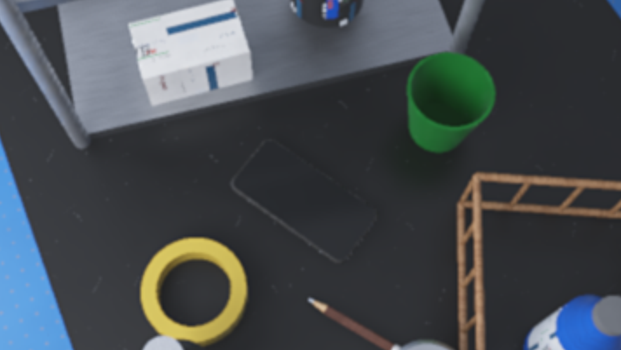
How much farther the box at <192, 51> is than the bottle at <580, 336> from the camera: 0.157 m.
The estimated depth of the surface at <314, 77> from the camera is 0.927 m.
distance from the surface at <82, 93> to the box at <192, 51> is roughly 0.147 m
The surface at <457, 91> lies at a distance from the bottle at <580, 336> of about 0.307 m.
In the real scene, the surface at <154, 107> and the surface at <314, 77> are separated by 0.184 m, point to point.
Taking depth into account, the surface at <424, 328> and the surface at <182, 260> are 0.257 m apart.
